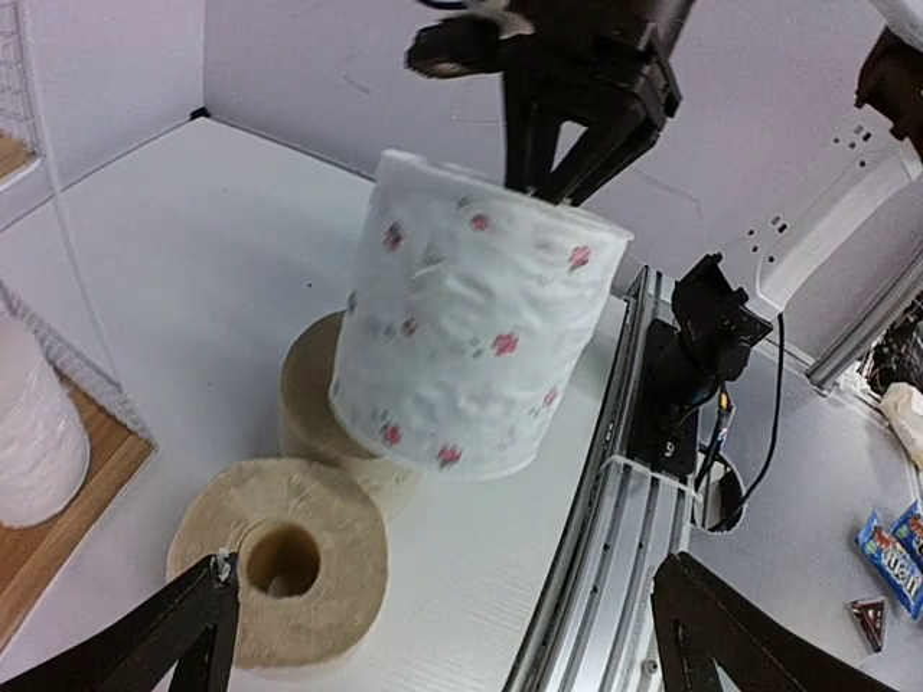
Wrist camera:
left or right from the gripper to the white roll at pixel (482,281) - Right.
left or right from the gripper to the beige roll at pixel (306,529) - Left.
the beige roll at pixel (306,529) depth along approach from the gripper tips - 9.9 cm.
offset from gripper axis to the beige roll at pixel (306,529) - Left 6.9 cm; down 9.3 cm.
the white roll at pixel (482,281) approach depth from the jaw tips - 10.0 cm.
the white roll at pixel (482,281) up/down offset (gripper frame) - Up 3.3 cm.
